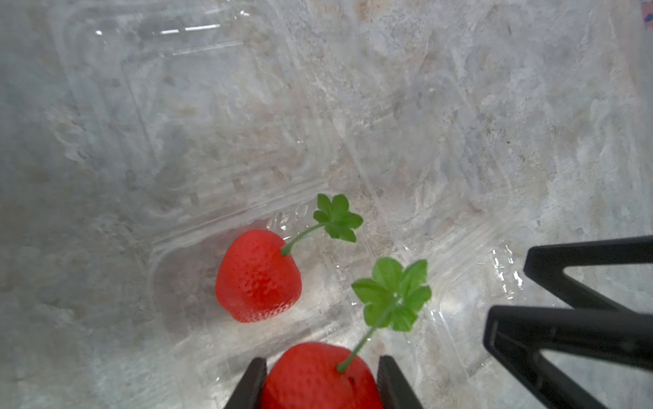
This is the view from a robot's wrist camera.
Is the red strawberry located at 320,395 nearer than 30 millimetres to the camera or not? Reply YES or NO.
NO
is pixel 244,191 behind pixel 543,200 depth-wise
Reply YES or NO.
NO
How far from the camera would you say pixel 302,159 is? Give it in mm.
165 millimetres
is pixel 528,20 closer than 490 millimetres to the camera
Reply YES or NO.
YES
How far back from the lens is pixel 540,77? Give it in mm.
253 millimetres
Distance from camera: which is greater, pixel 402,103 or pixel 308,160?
pixel 402,103
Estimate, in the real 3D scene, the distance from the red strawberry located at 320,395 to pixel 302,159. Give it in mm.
120 millimetres
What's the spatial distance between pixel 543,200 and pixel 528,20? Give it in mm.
153 millimetres
